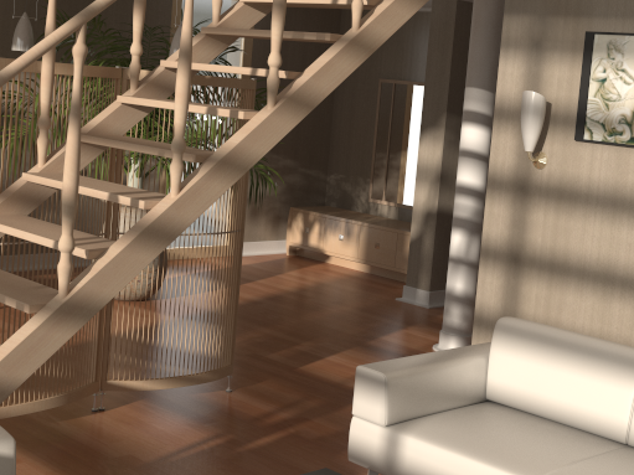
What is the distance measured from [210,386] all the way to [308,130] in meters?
4.95

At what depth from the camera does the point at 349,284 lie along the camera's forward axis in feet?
30.2

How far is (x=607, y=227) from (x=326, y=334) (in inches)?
116

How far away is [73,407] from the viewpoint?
17.9 feet

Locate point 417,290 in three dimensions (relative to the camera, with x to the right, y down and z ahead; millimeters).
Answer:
(786, 415, 8579)

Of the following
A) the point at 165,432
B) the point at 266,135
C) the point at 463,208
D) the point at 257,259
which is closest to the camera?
the point at 266,135

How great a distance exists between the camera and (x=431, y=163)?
27.7 ft

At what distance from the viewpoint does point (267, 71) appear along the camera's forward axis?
4.44m

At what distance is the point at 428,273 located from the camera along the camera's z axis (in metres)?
8.51

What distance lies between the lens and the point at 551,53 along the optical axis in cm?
492

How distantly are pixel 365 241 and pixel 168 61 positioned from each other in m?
4.96

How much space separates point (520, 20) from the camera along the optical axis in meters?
5.04

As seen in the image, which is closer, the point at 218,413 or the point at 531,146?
the point at 531,146

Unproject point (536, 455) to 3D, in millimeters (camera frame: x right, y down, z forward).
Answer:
(792, 786, 3959)

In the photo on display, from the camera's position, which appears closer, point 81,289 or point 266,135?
point 81,289

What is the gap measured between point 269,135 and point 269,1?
3.47 feet

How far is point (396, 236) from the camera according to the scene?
371 inches

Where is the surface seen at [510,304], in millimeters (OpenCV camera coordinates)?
(912, 316, 5152)

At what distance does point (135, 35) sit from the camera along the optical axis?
4.88 metres

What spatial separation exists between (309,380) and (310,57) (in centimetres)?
489

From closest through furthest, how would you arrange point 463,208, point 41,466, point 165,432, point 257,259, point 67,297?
point 67,297, point 41,466, point 165,432, point 463,208, point 257,259

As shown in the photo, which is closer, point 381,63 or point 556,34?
point 556,34

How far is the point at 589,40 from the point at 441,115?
361cm
